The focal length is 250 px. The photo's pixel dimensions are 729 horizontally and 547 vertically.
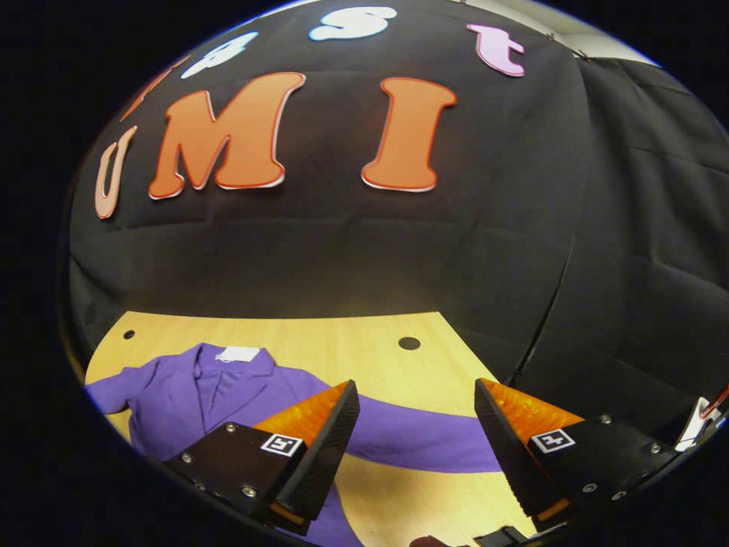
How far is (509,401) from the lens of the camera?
92mm

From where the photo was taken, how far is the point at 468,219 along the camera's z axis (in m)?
0.526

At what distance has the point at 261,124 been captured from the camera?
0.352m

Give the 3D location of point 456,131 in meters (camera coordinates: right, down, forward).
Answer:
(0.174, -0.341, 0.404)

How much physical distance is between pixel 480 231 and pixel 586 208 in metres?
0.366

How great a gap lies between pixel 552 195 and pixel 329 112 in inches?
23.42

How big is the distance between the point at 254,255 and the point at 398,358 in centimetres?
40.8

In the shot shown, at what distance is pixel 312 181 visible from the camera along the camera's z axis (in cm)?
44.0

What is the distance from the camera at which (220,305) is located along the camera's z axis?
0.578 metres

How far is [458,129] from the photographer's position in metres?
0.400

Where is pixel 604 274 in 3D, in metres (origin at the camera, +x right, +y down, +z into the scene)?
(0.675, -0.004, 0.446)

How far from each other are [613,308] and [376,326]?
72.2cm

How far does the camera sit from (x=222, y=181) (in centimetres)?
40.4

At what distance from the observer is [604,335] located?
44.9cm

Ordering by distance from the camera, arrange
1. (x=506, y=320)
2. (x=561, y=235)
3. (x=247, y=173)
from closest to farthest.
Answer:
(x=247, y=173)
(x=561, y=235)
(x=506, y=320)

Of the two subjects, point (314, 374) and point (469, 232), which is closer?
point (314, 374)

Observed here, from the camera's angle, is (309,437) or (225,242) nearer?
(309,437)

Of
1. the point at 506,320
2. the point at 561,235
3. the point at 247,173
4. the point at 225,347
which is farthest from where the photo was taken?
the point at 506,320

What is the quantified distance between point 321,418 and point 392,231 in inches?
18.69

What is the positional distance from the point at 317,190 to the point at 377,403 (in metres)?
0.454

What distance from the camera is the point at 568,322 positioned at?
562 millimetres

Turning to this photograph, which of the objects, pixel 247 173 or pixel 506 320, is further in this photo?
pixel 506 320

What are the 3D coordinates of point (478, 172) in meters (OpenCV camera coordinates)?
(0.242, -0.261, 0.461)
